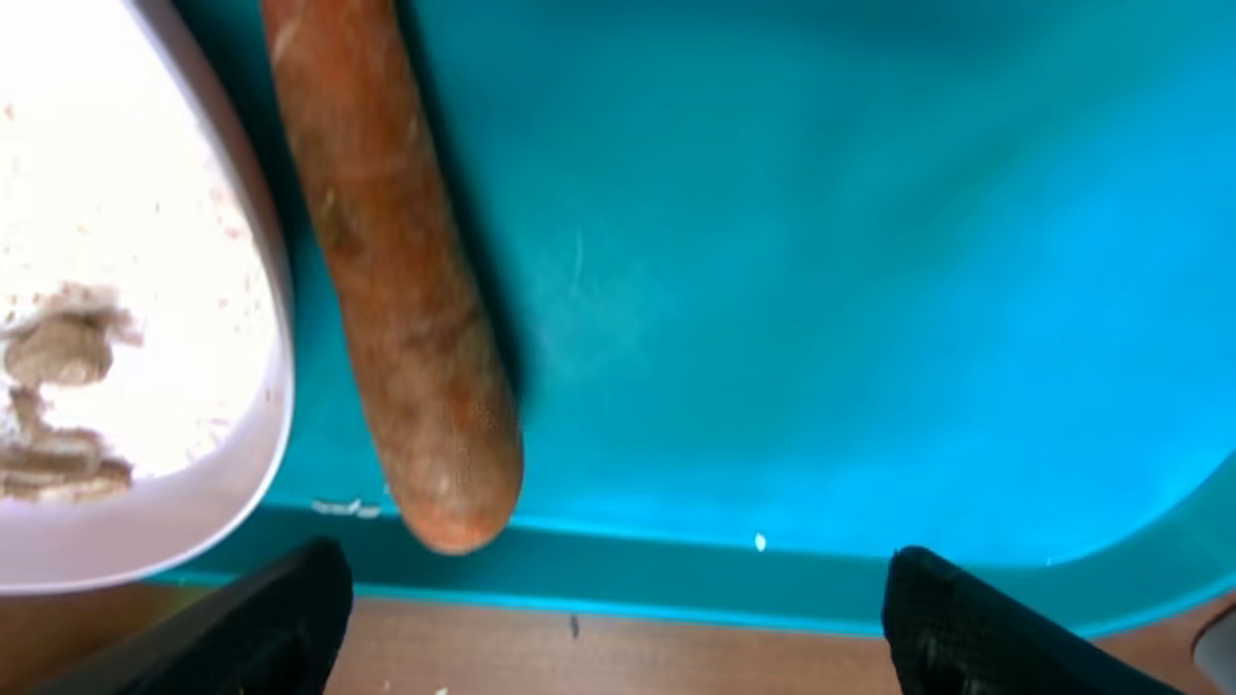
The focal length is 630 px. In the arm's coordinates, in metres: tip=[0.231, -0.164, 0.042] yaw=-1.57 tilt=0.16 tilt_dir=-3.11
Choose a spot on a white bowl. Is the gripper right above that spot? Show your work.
White bowl: pixel (101, 543)
Where the gripper would land: (615, 379)
Gap right in the image ≈ -0.121 m
Gap up in the image ≈ -0.042 m
Image right, in the arm's axes = (cos(yaw), sin(yaw)) = (cos(-1.57), sin(-1.57)) = (0.001, -1.000)
Image up, in the arm's axes = (-sin(yaw), cos(yaw)) = (1.000, 0.001)
Move = gap right * image right + gap up * image up = -0.121 * (0.001, -1.000) + (-0.042) * (1.000, 0.001) = (-0.042, 0.121) m
Goal = tip + move = (0.231, -0.164) + (-0.042, 0.121) = (0.189, -0.043) m
Length of the move = sqrt((-0.042)^2 + 0.121^2) = 0.128 m
Lined up (within 0.02 m)? 0.128 >= 0.02, so no
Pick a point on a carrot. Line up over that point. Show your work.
Carrot: pixel (427, 367)
Where the gripper would land: (615, 379)
Gap right in the image ≈ -0.031 m
Gap up in the image ≈ 0.019 m
Image right, in the arm's axes = (cos(yaw), sin(yaw)) = (cos(-1.57), sin(-1.57)) = (0.001, -1.000)
Image up, in the arm's axes = (-sin(yaw), cos(yaw)) = (1.000, 0.001)
Move = gap right * image right + gap up * image up = -0.031 * (0.001, -1.000) + 0.019 * (1.000, 0.001) = (0.019, 0.031) m
Goal = tip + move = (0.231, -0.164) + (0.019, 0.031) = (0.250, -0.133) m
Length of the move = sqrt(0.019^2 + 0.031^2) = 0.036 m
Lined up to begin with (within 0.02 m)? 0.036 >= 0.02, so no
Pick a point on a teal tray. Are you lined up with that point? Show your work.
Teal tray: pixel (846, 219)
Where the gripper would land: (615, 379)
Gap right in the image ≈ 0.041 m
Gap up in the image ≈ 0.038 m
Image right, in the arm's axes = (cos(yaw), sin(yaw)) = (cos(-1.57), sin(-1.57)) = (0.001, -1.000)
Image up, in the arm's axes = (-sin(yaw), cos(yaw)) = (1.000, 0.001)
Move = gap right * image right + gap up * image up = 0.041 * (0.001, -1.000) + 0.038 * (1.000, 0.001) = (0.038, -0.041) m
Goal = tip + move = (0.231, -0.164) + (0.038, -0.041) = (0.269, -0.205) m
Length of the move = sqrt(0.038^2 + (-0.041)^2) = 0.056 m
Lined up (within 0.02 m)? 0.056 >= 0.02, so no
